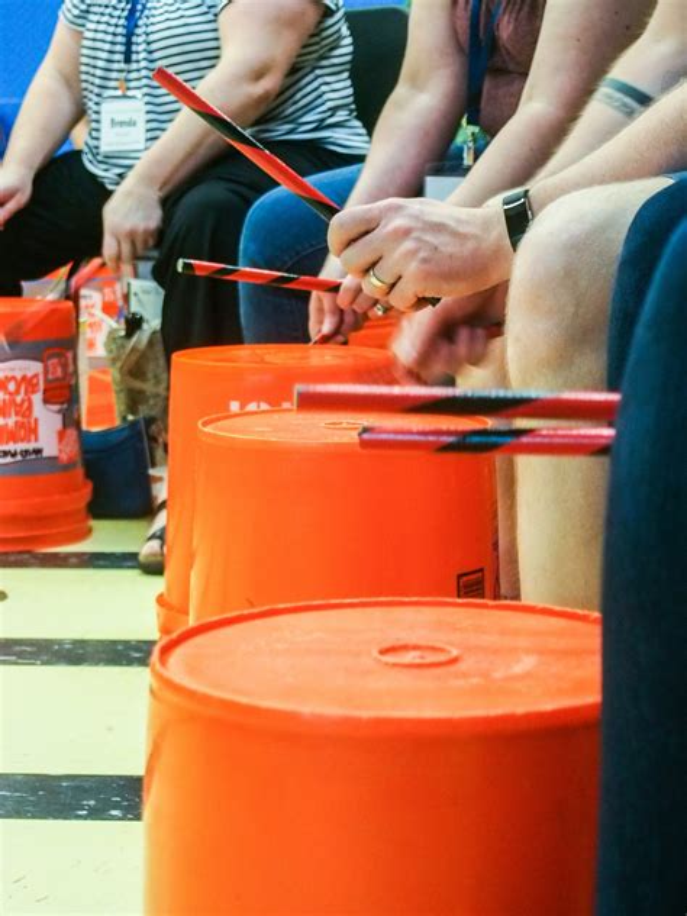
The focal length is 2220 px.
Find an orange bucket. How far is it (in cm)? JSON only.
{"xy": [374, 760], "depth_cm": 133.9}
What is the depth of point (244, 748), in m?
1.363
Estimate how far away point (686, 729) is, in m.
1.202
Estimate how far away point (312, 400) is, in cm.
123.3
